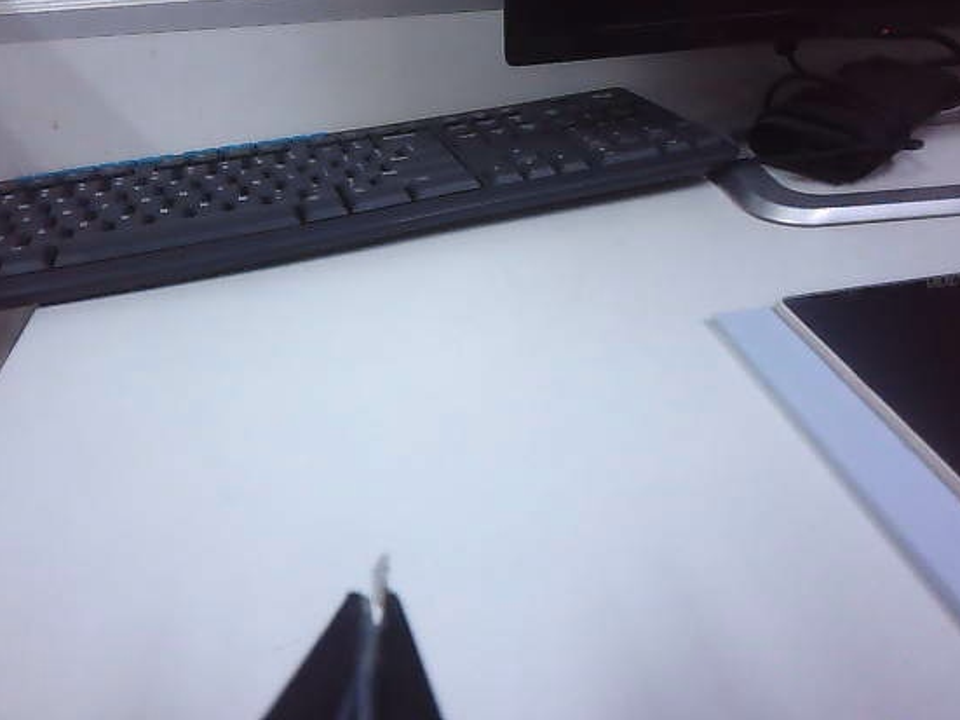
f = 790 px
- the dark keyboard at (115, 227) side relative to gripper (left/right): Left
- the dark keyboard at (115, 227) offset from the jaw tips along pointing direction: 26.8 centimeters
